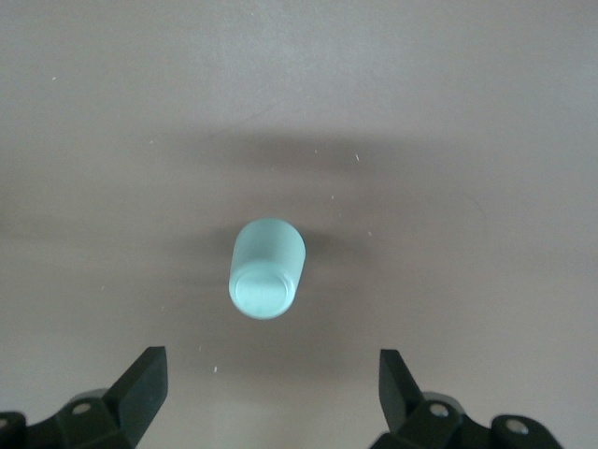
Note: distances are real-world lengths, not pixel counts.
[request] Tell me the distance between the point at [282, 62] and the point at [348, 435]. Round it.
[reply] around 0.45 m
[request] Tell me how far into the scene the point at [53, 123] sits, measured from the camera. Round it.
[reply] around 0.34 m
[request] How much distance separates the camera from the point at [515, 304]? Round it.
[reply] around 0.40 m
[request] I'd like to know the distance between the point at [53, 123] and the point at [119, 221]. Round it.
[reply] around 0.11 m
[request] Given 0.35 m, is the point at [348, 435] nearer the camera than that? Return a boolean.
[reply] false
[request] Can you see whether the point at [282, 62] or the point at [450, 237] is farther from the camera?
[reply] the point at [450, 237]
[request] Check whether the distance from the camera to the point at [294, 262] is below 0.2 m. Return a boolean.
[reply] false
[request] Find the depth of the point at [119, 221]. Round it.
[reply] around 0.37 m
